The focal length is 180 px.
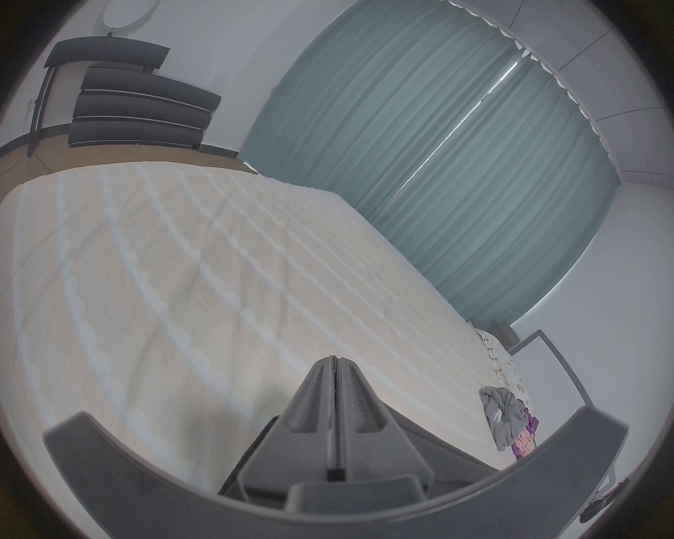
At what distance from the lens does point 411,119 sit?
1102 mm

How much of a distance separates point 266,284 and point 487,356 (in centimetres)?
135.3

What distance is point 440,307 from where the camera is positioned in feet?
2.877

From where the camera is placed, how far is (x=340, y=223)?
737 mm

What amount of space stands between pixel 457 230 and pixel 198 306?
164.1 centimetres

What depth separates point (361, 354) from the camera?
0.279 metres

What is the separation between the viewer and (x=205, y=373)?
0.128 meters

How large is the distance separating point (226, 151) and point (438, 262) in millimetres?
2678

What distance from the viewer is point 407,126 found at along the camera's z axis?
1.137 m

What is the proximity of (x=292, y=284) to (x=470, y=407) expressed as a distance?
0.588 m

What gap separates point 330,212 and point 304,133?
124.9 centimetres

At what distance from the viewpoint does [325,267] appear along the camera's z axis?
401mm

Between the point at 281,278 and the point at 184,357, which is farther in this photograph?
the point at 281,278

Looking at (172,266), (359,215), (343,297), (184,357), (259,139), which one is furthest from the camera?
(259,139)

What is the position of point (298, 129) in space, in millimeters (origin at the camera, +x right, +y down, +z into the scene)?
(-358, -1333, 1447)

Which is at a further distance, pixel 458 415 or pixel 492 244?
pixel 492 244

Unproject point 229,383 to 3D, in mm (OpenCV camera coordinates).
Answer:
(-99, 105, 136)

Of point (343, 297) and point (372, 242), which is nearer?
point (343, 297)

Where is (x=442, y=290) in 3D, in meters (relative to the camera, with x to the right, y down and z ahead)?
(0.954, 0.185, 1.488)

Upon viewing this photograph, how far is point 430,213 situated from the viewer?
4.333 feet

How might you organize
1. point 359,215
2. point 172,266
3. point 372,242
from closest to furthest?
point 172,266, point 372,242, point 359,215

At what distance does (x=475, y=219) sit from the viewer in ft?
4.005

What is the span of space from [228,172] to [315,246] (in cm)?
32.8
